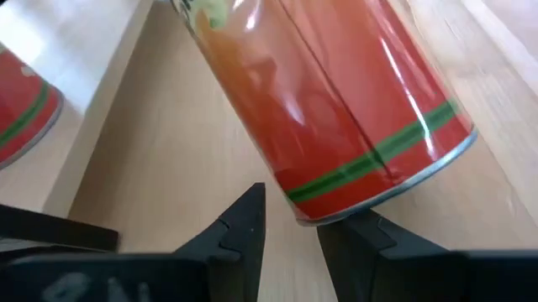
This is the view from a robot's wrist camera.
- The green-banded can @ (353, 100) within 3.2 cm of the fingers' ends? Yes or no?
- No.
